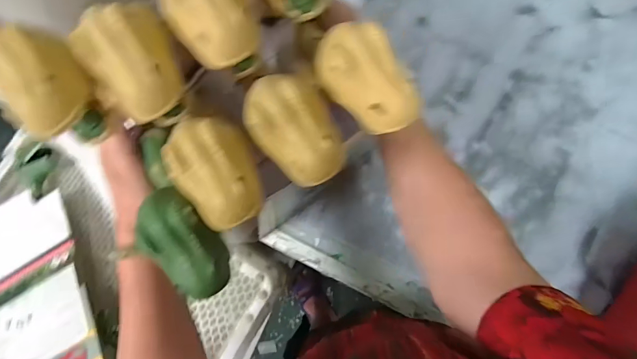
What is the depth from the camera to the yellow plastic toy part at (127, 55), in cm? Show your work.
Edge pixels: (93, 6), (166, 113)
True span across the line of sight ≈ 7.3 cm
Span in the image = √((166 − 93)² + (113 − 6)²) = 130 px
Focal length ≈ 370 px
Distance from the camera = focal length × true span ÷ span in the image = 370 × 7.3 ÷ 130 = 20.8 cm
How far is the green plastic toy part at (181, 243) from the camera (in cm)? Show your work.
Edge pixels: (141, 204), (223, 288)
True span across the line of sight ≈ 7.2 cm
Span in the image = √((223 − 141)² + (288 − 204)²) = 117 px
Distance from the camera = focal length × true span ÷ span in the image = 370 × 7.2 ÷ 117 = 22.8 cm
